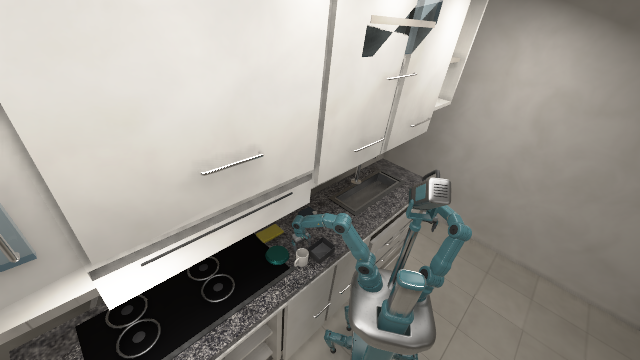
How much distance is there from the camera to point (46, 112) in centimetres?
53.3

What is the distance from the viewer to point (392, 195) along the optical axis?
8.122ft

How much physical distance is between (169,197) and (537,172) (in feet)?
10.778

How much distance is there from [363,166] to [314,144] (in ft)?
8.253

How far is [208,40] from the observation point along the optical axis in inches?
27.12

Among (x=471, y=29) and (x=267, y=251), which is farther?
(x=471, y=29)

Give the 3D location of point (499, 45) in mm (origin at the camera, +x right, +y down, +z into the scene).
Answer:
(1748, -1310, 2569)

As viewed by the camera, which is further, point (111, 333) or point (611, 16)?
point (611, 16)

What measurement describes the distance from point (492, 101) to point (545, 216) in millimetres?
1333

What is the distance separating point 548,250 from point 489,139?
1358 millimetres

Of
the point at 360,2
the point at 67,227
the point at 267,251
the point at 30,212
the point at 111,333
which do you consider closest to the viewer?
the point at 30,212

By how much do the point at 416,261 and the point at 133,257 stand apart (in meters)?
2.837

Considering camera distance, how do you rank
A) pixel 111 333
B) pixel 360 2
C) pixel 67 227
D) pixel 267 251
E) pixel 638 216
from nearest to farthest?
pixel 67 227, pixel 360 2, pixel 111 333, pixel 267 251, pixel 638 216

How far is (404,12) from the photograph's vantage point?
4.070ft

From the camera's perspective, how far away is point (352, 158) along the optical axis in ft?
4.918

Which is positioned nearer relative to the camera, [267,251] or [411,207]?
[411,207]

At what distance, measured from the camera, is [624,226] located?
2.382 metres

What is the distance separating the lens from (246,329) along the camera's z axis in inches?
53.05

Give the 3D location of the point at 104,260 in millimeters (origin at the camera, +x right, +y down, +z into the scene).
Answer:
(-632, 236, 774)

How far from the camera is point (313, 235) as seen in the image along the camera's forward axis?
194.5 cm

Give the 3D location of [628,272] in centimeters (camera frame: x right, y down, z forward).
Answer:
(288.5, 86.5, 246.7)

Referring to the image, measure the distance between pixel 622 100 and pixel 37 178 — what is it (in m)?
3.513

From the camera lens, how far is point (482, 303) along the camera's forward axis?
2642 millimetres
